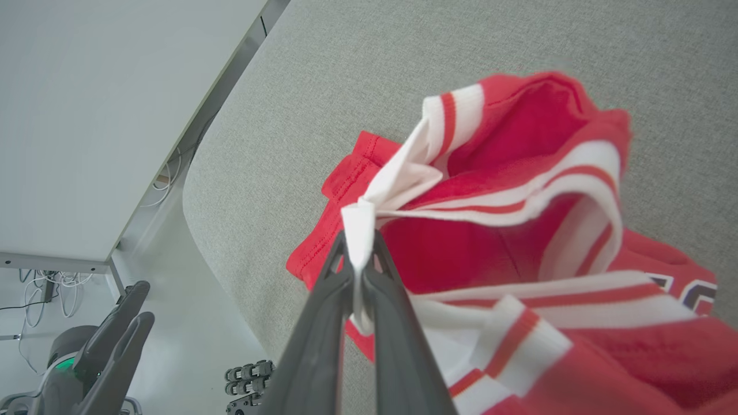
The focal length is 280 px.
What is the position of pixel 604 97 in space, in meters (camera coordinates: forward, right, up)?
(0.167, 0.146, 0.067)

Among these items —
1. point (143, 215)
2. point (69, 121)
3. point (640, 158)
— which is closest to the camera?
point (640, 158)

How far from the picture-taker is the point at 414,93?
231mm

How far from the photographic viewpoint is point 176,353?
31.43 inches

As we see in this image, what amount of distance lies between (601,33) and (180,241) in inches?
42.17

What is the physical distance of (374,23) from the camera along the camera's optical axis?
0.273 meters

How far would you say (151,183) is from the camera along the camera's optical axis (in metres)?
0.857

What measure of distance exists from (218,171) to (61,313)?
1266mm

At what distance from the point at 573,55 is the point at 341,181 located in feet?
0.591

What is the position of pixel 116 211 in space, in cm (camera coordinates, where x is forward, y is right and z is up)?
(82.6, -74.6, -1.3)

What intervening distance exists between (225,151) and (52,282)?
137.8cm

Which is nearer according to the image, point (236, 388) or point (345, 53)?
point (345, 53)

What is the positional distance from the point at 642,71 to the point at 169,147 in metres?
1.029

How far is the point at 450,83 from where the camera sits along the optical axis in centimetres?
21.7

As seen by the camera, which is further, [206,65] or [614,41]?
[206,65]

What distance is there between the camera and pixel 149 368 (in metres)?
0.840

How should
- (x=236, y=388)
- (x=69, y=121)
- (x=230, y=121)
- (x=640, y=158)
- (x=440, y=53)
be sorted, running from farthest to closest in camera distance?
(x=69, y=121) > (x=236, y=388) > (x=230, y=121) > (x=440, y=53) > (x=640, y=158)

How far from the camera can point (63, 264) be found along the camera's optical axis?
0.780 m

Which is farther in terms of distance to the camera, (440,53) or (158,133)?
(158,133)

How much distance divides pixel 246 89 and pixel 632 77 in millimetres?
388

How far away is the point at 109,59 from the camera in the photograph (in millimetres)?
649

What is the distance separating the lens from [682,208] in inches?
5.45

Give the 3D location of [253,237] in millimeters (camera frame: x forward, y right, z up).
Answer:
(301, -120, -33)
